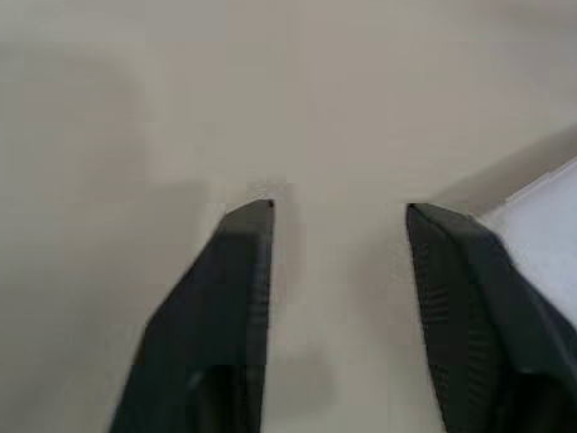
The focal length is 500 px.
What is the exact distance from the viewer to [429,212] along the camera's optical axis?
93 mm

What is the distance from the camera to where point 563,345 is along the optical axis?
6.3 centimetres

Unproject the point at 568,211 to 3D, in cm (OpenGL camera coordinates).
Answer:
(8.7, 0.2, -15.1)

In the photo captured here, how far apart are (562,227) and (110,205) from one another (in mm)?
129

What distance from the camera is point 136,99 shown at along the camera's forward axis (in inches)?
5.68

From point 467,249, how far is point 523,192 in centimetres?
9.4

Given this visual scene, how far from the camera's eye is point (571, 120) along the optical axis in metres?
0.213

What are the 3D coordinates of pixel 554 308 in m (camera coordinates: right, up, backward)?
(0.037, -0.013, -0.068)

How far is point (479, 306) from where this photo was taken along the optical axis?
0.066 m

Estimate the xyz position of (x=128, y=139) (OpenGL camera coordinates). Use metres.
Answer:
(-0.044, 0.021, -0.138)

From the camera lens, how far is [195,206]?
0.444ft

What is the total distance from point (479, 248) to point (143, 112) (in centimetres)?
10.5

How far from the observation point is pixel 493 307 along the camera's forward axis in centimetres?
6.5

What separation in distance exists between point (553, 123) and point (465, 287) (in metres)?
0.173

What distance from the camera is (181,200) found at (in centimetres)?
13.5

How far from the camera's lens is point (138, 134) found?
0.460ft

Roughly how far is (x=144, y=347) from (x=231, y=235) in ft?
0.070
